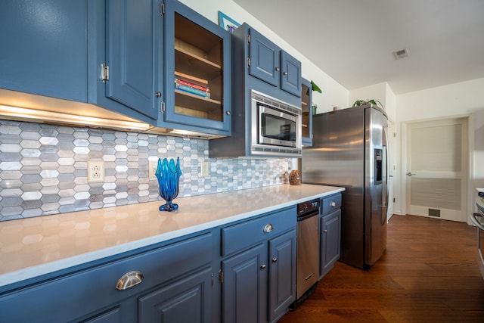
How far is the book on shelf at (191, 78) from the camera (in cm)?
133.4
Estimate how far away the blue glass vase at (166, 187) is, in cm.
106.0
